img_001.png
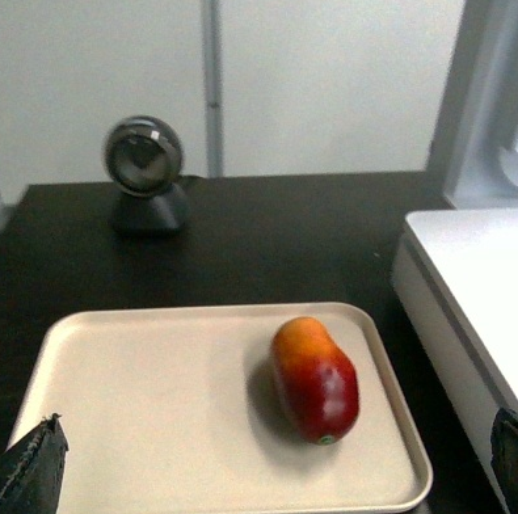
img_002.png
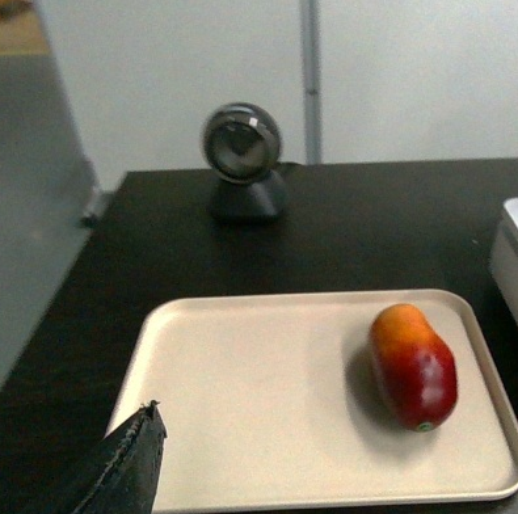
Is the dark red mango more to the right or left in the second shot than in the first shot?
Right
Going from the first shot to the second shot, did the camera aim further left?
Yes
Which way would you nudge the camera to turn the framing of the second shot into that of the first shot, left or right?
Right
